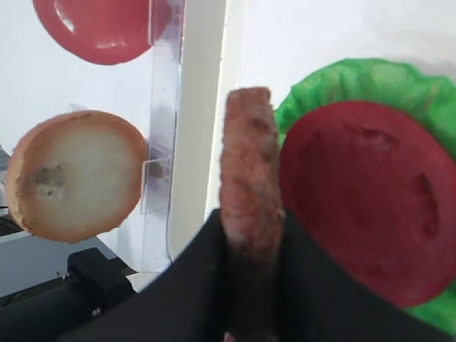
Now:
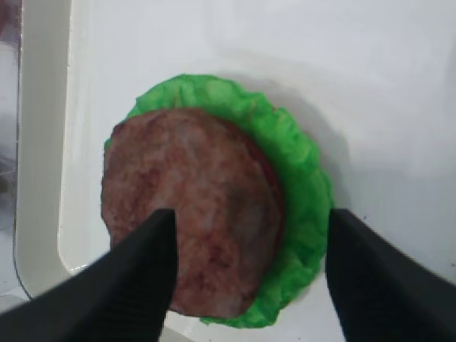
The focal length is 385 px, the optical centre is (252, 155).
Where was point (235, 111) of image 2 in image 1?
[409, 97]
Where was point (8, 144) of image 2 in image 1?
[165, 134]
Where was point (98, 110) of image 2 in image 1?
hidden
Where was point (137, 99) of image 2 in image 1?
[292, 87]
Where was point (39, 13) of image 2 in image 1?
[199, 8]
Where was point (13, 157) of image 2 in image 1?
[169, 147]
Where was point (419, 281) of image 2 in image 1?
on the gripper
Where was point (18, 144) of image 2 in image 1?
[176, 134]
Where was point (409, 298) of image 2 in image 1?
on the gripper
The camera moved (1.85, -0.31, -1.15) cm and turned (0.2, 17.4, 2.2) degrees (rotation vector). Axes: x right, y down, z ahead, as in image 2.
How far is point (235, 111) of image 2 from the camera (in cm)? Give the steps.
In image 1: (409, 97)
Lens distortion: small
Corrected for the turn = (409, 97) rotated by (-0.2, -17.4, -2.2) degrees = (282, 99)
Disparity in x = 282 - 235 = 47 px
Pixels from centre = 282 - 252 = 30 px
Depth = (focal length · move right - pixels from centre · move ahead) / disparity = (385 · 1.85 - 30 · (-1.15)) / 47 = (712.25 - (-34.5)) / 47 = 746.75 / 47 = 15.9 cm
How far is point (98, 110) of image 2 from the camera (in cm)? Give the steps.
In image 1: hidden, so can't triangulate
Depth ≈ 22.9 cm
